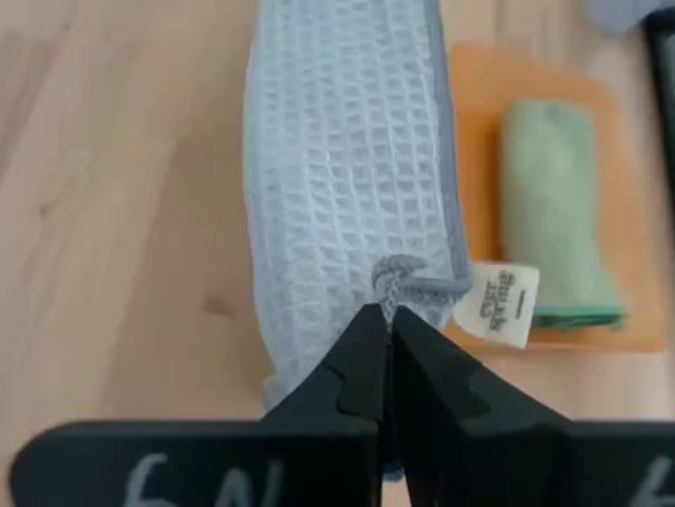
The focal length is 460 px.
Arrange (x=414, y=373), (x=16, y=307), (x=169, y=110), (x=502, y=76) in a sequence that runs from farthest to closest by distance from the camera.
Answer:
(x=502, y=76), (x=169, y=110), (x=16, y=307), (x=414, y=373)

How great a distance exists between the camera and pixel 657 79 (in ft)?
1.893

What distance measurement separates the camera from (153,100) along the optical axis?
34.7 centimetres

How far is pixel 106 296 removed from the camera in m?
0.298

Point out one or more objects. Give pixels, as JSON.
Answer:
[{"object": "small white label", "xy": [498, 304]}]

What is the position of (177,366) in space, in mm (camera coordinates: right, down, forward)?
(-104, 74, 298)

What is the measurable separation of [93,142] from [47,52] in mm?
78

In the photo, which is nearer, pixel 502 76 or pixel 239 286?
pixel 239 286

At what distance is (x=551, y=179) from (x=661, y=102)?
0.986 feet

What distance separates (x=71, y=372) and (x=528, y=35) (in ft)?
1.836

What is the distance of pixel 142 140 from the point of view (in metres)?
0.336

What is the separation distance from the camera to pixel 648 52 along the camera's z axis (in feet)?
1.958

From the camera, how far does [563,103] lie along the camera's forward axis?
16.97 inches

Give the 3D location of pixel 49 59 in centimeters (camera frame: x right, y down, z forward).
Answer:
(-20.8, -14.0, 33.2)

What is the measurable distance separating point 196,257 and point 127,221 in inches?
2.03

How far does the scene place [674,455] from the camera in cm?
3.4

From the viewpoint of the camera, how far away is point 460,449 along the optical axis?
0.054 m

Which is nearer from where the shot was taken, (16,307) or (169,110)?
(16,307)
